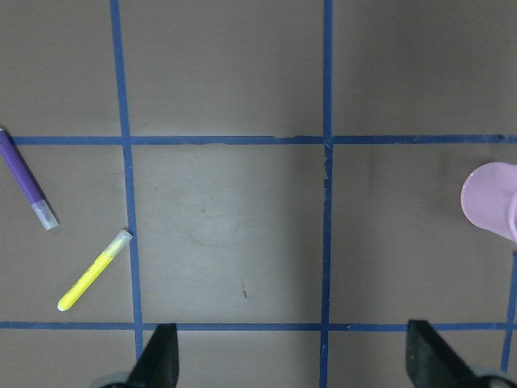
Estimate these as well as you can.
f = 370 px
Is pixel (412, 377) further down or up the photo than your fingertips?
down
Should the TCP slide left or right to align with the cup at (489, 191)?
right
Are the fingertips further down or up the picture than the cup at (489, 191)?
down
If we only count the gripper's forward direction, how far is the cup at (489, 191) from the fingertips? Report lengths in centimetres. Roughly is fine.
24
